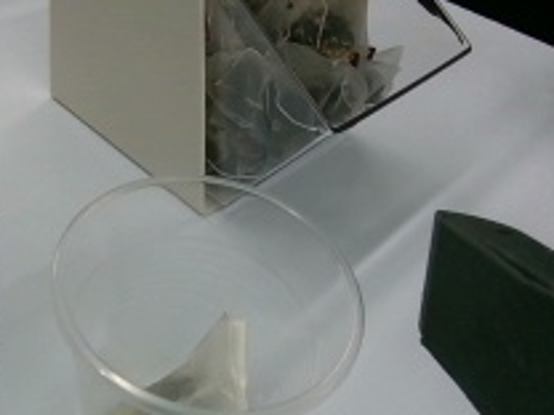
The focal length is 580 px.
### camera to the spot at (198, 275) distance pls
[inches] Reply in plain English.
It's 6.6 inches away.

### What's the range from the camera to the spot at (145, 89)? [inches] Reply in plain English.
10.4 inches or so.

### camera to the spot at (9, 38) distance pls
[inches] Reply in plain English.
The depth is 13.9 inches.

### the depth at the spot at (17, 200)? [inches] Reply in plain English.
Roughly 10.0 inches.

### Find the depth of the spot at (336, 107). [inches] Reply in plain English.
9.2 inches, roughly.

